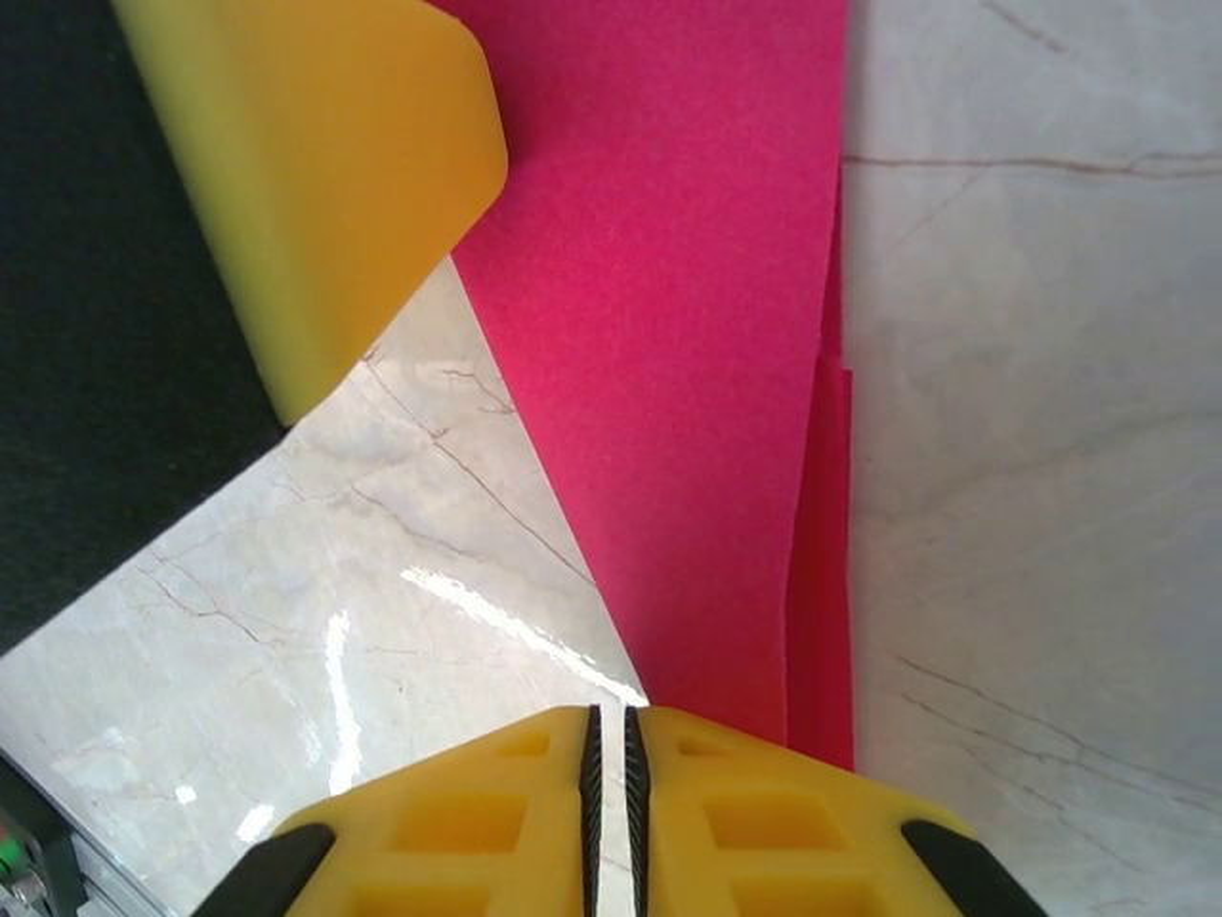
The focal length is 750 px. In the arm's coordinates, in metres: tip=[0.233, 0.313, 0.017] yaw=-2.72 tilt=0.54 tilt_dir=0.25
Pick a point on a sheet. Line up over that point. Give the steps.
Sheet: at (669, 287)
Going straight down, the gripper lands at: (644, 706)
Gap right in the image ≈ 0.005 m
Gap up in the image ≈ 0.056 m
Image right, in the arm's axes = (cos(yaw), sin(yaw)) = (cos(-2.72), sin(-2.72)) = (-0.912, -0.409)
Image up, in the arm's axes = (-sin(yaw), cos(yaw)) = (0.409, -0.912)
Move = gap right · image right + gap up · image up = 0.005 · (-0.912, -0.409) + 0.056 · (0.409, -0.912) = (0.018, -0.053) m
Goal = tip + move = (0.233, 0.313) + (0.018, -0.053) = (0.251, 0.260) m
Length of the move = √(0.018² + (-0.053)²) = 0.056 m
Already lined up (within 0.02 m)? 0.056 ≥ 0.02, so no
